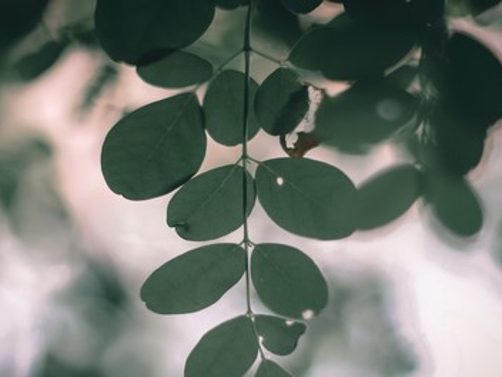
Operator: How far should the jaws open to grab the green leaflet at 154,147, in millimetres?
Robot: ~26 millimetres.
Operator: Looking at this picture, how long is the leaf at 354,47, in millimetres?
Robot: ~36 millimetres.
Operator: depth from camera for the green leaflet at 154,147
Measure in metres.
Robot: ~0.253 metres.
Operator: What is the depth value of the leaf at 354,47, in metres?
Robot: ~0.243 metres.
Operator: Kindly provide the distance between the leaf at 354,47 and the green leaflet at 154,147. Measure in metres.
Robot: ~0.063 metres.
